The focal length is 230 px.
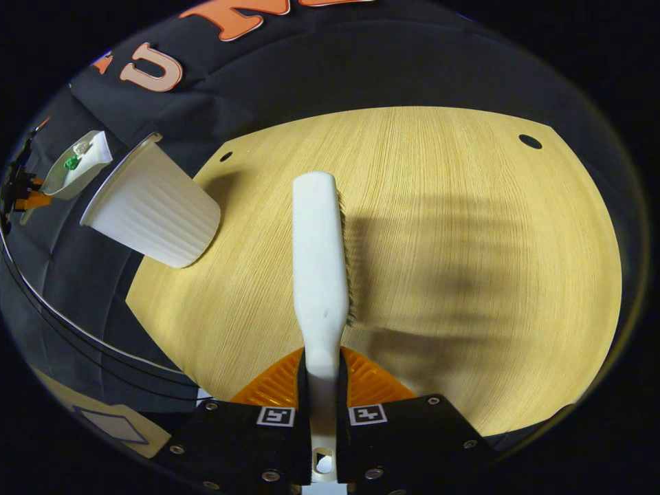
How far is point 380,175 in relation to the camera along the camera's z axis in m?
0.243

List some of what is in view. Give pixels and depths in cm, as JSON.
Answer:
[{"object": "light wooden desktop", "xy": [478, 275], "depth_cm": 15.6}, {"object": "small white broom", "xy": [320, 254], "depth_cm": 11.3}, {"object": "bin", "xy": [151, 207], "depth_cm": 19.9}]

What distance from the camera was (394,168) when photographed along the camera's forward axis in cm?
24.2

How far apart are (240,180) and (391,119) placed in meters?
0.289

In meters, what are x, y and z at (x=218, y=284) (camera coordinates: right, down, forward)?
(-0.141, 0.053, 0.252)

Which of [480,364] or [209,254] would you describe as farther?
[209,254]

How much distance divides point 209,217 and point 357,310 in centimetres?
25.4

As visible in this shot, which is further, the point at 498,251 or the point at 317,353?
the point at 498,251

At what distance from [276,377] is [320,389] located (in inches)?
0.98

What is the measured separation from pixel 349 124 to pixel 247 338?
0.389 meters

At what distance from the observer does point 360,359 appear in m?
0.111

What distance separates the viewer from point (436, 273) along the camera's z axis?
0.562 ft

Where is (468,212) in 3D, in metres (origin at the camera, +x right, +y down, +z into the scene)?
(0.137, -0.040, 0.184)

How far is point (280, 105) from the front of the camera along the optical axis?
1.224ft

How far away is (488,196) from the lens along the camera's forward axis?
0.183 metres

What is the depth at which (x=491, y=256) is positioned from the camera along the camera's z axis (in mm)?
158

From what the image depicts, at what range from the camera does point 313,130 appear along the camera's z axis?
0.352 m

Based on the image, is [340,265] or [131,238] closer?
[340,265]
